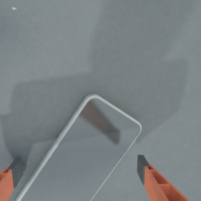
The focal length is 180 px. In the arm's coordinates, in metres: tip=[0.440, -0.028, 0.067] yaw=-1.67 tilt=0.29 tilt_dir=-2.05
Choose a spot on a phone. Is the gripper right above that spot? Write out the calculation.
Phone: pixel (82, 153)
Spot straight below the gripper: (77, 158)
Error right in the picture ≈ 0.006 m
Error up in the picture ≈ 0.005 m
Picture right, in the arm's axes = (cos(yaw), sin(yaw)) = (cos(-1.67), sin(-1.67)) = (-0.099, -0.995)
Picture up, in the arm's axes = (-sin(yaw), cos(yaw)) = (0.995, -0.099)
Move = error right · picture right + error up · picture up = 0.006 · (-0.099, -0.995) + 0.005 · (0.995, -0.099) = (0.004, -0.006) m
Goal = tip + move = (0.440, -0.028) + (0.004, -0.006) = (0.444, -0.034) m
Distance to move = √(0.004² + (-0.006)²) = 0.007 m
Lined up (within 0.02 m)? 0.007 < 0.02, so yes
